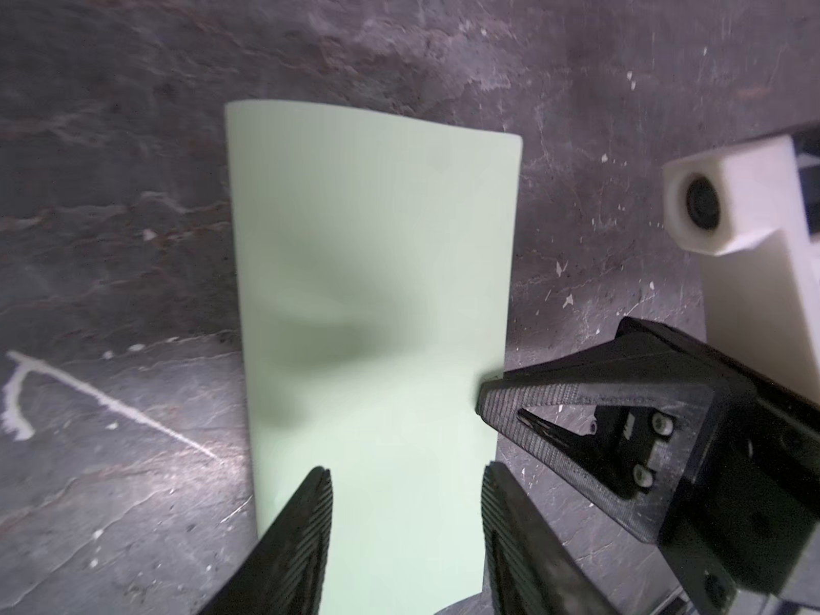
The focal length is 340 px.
94 mm forward along the gripper axis — would that still leave it short of the green sheet located at (373, 212)?
A: No
B: Yes
-> A
